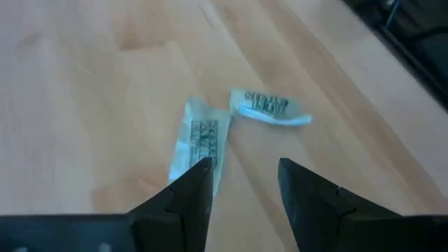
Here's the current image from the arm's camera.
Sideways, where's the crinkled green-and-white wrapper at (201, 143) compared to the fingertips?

2.5cm to the left, roughly.

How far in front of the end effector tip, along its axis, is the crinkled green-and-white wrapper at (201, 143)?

Close to 3.2cm.

